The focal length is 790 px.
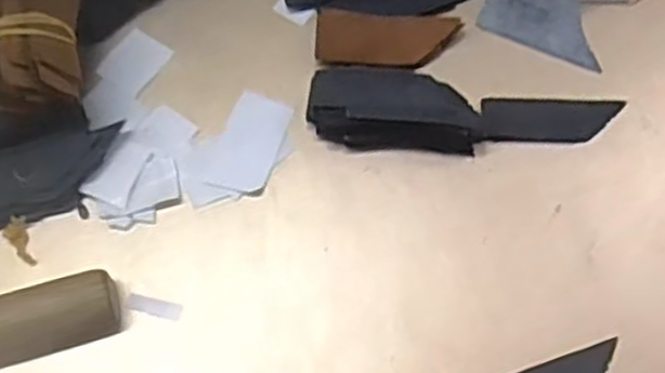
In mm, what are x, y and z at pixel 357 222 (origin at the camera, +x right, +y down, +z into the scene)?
(12, 16, 362)

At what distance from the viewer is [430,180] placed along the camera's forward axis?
1.208ft

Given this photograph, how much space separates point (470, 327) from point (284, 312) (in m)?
0.081

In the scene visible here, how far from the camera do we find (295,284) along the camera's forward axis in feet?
1.152

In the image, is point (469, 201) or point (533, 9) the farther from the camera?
point (533, 9)

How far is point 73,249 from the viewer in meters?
0.358

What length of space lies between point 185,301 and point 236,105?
3.87 inches

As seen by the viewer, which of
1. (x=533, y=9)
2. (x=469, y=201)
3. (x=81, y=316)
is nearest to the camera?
(x=81, y=316)

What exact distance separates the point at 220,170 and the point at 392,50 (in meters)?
0.102

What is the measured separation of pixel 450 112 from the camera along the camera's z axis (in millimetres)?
360

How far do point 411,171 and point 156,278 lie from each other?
4.89 inches

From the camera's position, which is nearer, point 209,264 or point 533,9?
point 209,264

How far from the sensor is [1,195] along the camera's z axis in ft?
1.167

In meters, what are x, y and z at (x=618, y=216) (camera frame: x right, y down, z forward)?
(0.132, 0.014, 0.358)

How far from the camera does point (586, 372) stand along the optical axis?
33.0cm

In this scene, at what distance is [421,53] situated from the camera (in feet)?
1.275

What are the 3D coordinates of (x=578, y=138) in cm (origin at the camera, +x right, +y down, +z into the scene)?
(11.8, -2.3, 37.3)

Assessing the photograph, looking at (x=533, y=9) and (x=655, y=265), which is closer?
(x=655, y=265)

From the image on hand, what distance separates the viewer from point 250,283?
35.1 cm

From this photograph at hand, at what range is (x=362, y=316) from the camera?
34.6 centimetres

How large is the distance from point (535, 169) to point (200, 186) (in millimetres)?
156

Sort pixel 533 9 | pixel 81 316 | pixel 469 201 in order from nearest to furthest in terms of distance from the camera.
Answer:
pixel 81 316
pixel 469 201
pixel 533 9

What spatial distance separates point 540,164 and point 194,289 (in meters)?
0.168
